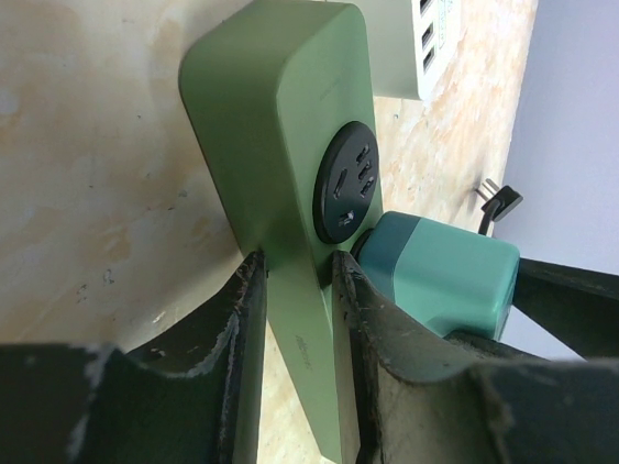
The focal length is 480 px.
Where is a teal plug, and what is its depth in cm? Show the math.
Pixel: (440, 268)
Edge pixels: (357, 255), (510, 300)
Span in pixels = √((510 − 357)² + (300 − 255)²) = 159 px
Real span ≈ 4.7 cm
Depth = focal length × real span / span in pixels = 480 × 4.7 / 159 = 14.2 cm
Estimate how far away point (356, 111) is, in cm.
13.4
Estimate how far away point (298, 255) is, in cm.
13.6
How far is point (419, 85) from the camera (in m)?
0.17
